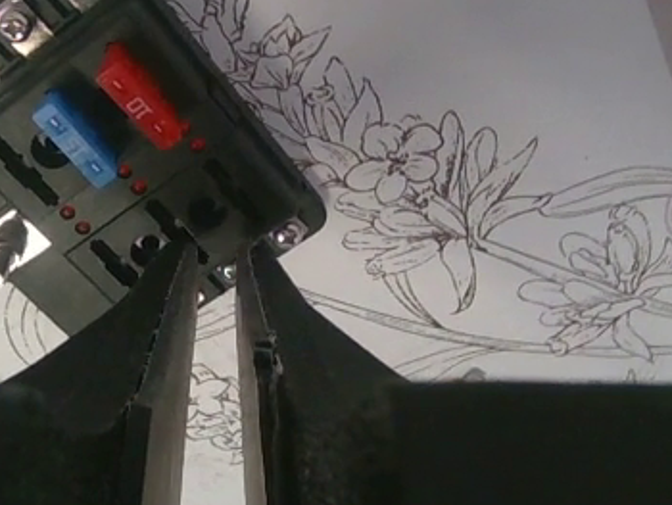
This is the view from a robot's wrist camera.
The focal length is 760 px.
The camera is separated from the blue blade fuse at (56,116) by 142 millimetres.
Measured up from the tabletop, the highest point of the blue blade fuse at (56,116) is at 25 millimetres.
